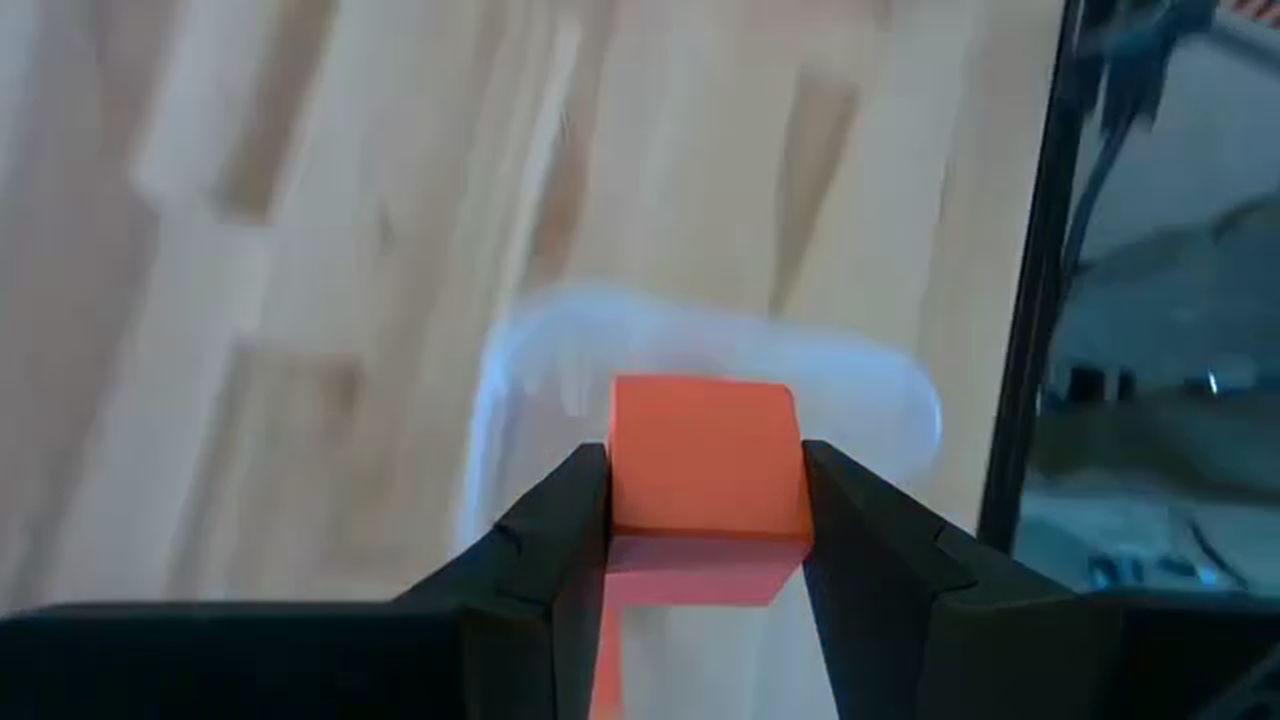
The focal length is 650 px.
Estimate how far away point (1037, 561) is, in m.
0.309
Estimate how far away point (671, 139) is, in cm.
26.8
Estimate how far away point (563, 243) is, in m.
0.254
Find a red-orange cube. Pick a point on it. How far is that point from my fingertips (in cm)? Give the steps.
Where the fingertips would meet: at (704, 479), depth ≈ 11.0 cm
Red-orange cube: at (699, 465), depth ≈ 9.7 cm
Forward = object depth − fingertip depth = 9.7 − 11.0 = -1.3 cm
Right of the fingertips ≈ -0.2 cm
Down from the fingertips ≈ -0.4 cm
Distance = √(forward² + right² + down²) = √((-1.3)² + (-0.2)² + (-0.4)²) = 1.4 cm
